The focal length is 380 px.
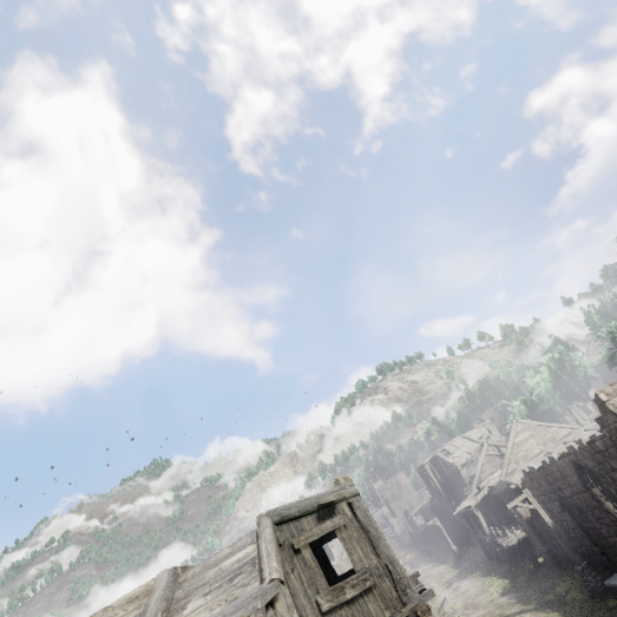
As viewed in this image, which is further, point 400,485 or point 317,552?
point 400,485

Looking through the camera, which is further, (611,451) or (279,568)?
(611,451)

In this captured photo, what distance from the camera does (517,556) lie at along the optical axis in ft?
106

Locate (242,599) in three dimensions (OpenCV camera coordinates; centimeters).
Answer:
(-118, 523, 713)

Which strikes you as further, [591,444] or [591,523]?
[591,523]

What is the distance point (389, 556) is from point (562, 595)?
61.2 feet

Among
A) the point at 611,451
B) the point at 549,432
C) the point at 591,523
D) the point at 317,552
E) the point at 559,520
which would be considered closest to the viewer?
the point at 317,552

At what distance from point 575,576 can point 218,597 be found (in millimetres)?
23239

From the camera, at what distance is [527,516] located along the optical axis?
83.7 feet

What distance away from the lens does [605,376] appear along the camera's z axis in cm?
4583

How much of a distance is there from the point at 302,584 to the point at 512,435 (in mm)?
30216

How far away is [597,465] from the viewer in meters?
17.5

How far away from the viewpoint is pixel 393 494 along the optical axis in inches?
3121

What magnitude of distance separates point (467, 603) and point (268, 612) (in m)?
29.7

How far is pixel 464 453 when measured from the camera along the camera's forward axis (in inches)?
1956

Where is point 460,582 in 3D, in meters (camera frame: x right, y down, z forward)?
(13.98, 24.94, 35.87)

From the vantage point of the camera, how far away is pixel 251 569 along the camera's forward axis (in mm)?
7967

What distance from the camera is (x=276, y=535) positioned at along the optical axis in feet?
30.7

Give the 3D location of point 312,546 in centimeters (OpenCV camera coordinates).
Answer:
(14, 794, 1312)

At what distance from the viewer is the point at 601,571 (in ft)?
64.2

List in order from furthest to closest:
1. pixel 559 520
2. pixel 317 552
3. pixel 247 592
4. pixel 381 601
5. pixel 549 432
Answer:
1. pixel 549 432
2. pixel 559 520
3. pixel 317 552
4. pixel 381 601
5. pixel 247 592

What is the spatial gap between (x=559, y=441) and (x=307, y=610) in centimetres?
3234

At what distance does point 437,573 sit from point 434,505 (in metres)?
11.6
